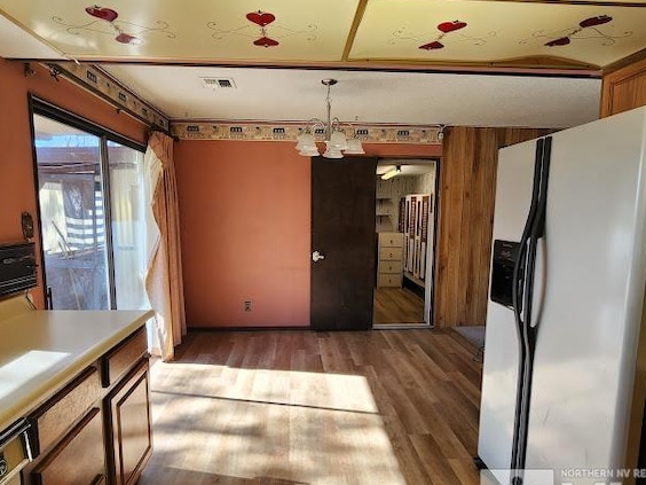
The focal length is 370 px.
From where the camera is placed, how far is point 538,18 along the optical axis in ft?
4.67

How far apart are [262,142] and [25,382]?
351 cm

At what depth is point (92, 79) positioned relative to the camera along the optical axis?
247cm

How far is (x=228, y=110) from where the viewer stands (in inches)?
146

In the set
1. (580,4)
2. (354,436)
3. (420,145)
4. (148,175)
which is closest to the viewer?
(580,4)

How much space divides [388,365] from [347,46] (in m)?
2.79

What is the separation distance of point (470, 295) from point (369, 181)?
189 centimetres

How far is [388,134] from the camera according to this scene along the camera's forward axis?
14.4 ft

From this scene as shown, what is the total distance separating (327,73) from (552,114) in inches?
98.6

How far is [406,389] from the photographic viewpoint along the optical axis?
9.91ft

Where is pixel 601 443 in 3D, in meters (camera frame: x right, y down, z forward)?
(0.99, 0.71, 1.29)

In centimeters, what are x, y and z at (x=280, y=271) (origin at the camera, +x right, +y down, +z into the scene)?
(-51, 35, 441)

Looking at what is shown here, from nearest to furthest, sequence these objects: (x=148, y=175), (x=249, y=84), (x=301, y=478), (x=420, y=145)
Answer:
(x=301, y=478) < (x=249, y=84) < (x=148, y=175) < (x=420, y=145)

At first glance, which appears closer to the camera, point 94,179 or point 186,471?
point 186,471

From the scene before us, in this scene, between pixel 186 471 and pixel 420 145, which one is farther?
pixel 420 145

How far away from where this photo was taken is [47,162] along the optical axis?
2.28m

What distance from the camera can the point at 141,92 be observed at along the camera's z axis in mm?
3120

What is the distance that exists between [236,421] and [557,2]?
110 inches

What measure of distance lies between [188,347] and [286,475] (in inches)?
87.3

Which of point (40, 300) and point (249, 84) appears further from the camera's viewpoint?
point (249, 84)

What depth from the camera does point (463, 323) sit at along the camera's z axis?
4.60m

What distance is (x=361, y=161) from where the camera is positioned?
4.35m

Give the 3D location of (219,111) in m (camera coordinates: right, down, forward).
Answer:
(-1.04, -1.31, 3.75)
